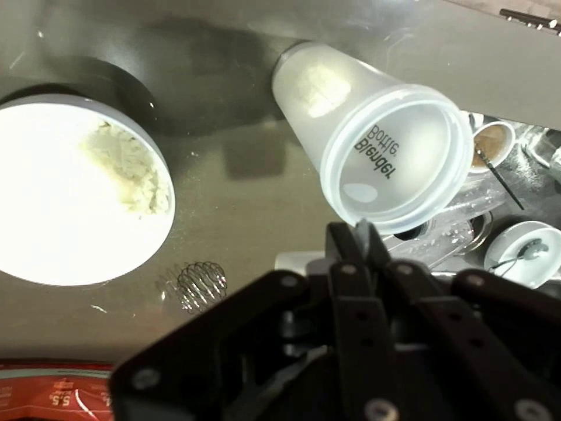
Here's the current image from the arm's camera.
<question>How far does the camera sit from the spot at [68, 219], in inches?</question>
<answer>13.8 inches from the camera.</answer>
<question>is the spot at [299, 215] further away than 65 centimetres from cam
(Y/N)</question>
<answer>N</answer>
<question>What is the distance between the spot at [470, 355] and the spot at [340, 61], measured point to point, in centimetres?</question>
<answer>Somewhere around 26.2 centimetres.</answer>
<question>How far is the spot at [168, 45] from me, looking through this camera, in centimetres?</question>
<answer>Maybe 35.7 centimetres.</answer>
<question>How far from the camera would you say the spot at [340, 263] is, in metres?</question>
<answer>Its depth is about 0.132 metres.</answer>
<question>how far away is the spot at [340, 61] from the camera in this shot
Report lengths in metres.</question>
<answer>0.309 metres from the camera.</answer>
